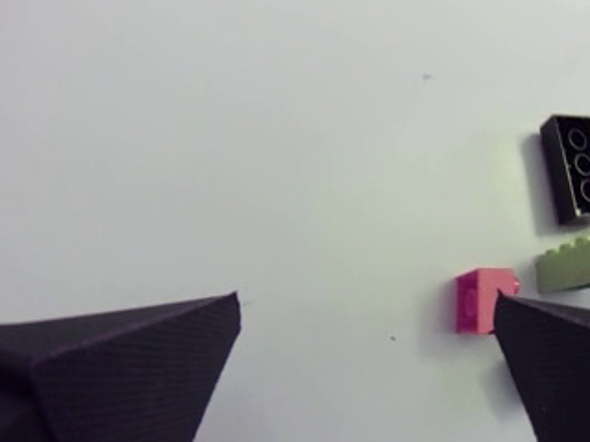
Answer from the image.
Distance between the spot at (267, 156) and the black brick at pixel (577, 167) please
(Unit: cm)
18.3 cm

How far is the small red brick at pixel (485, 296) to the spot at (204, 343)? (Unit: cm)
13.3 cm

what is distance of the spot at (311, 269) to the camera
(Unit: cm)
21.5 cm

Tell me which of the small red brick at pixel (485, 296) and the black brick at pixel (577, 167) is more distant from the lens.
the black brick

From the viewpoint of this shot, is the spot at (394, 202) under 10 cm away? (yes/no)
no

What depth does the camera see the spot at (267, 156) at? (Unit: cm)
23.1 cm

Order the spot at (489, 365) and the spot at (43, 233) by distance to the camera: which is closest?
the spot at (489, 365)

